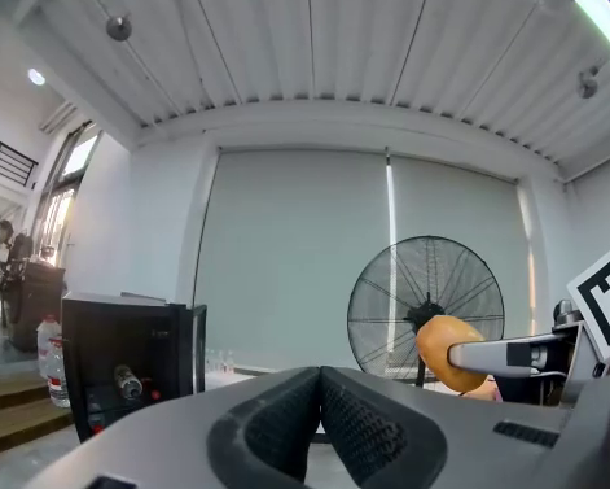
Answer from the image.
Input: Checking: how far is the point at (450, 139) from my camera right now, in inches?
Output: 68.8 in
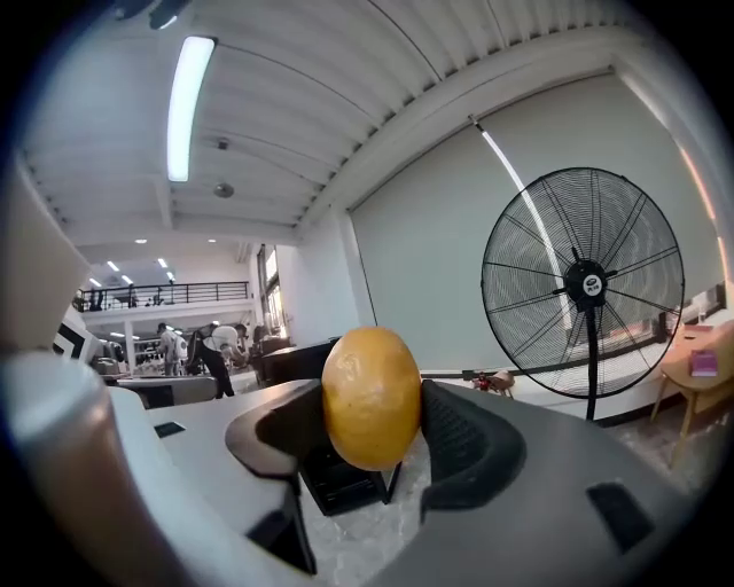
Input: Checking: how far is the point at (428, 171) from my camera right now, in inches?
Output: 61.7 in
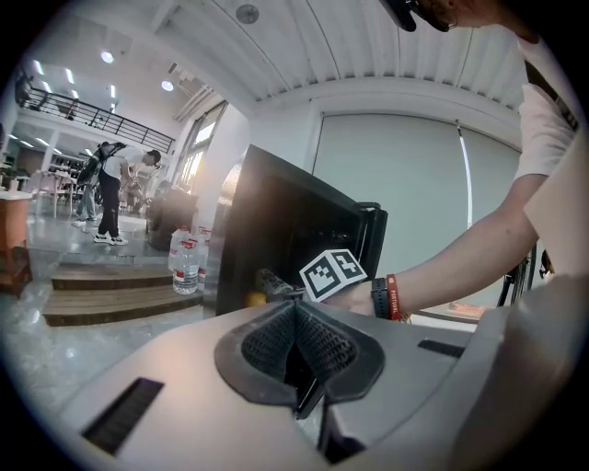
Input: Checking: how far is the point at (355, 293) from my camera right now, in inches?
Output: 7.9 in
